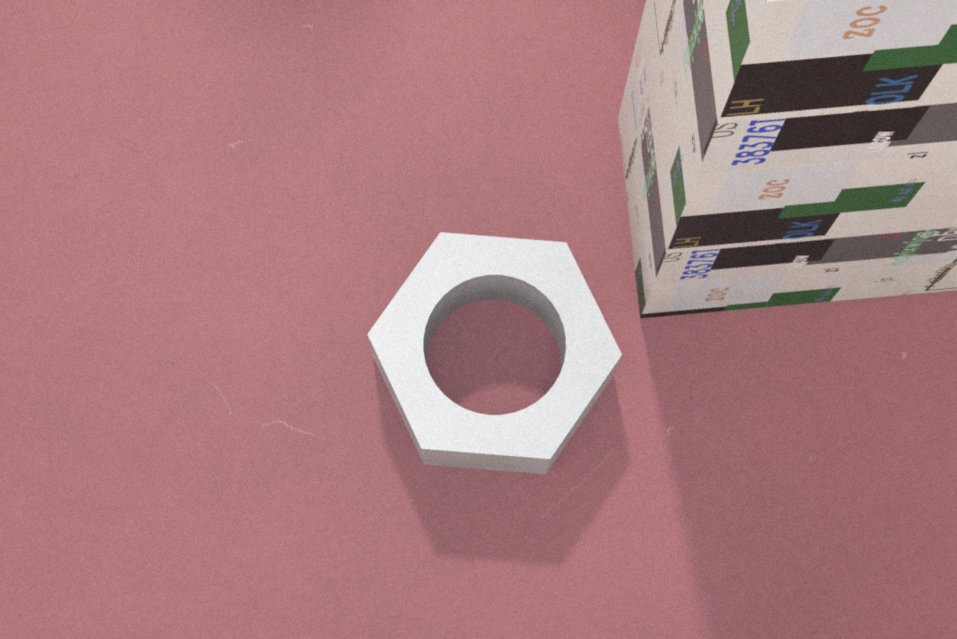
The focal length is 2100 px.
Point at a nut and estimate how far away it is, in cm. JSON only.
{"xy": [524, 284], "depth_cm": 37.1}
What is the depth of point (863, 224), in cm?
33.0
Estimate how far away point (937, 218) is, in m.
0.330
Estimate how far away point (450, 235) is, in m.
0.370
